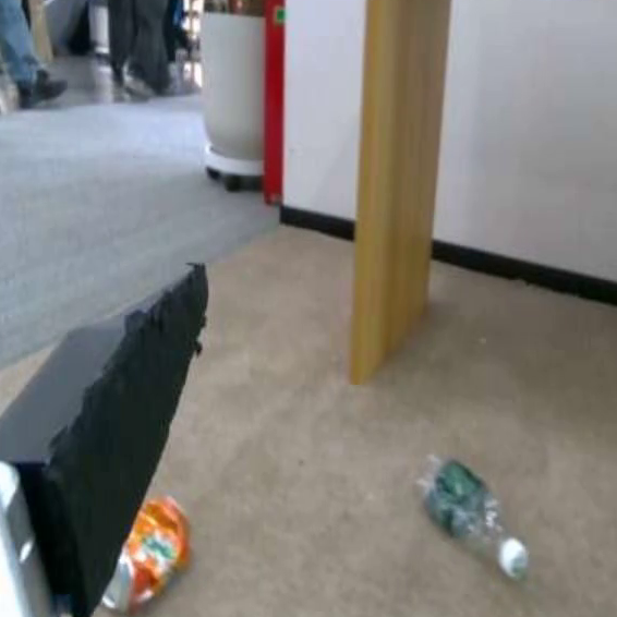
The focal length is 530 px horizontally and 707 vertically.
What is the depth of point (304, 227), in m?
1.66
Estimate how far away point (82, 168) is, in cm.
205.1
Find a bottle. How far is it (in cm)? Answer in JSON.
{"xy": [471, 513], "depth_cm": 65.6}
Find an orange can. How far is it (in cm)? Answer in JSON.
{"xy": [150, 553], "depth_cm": 56.9}
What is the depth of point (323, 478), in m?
0.76
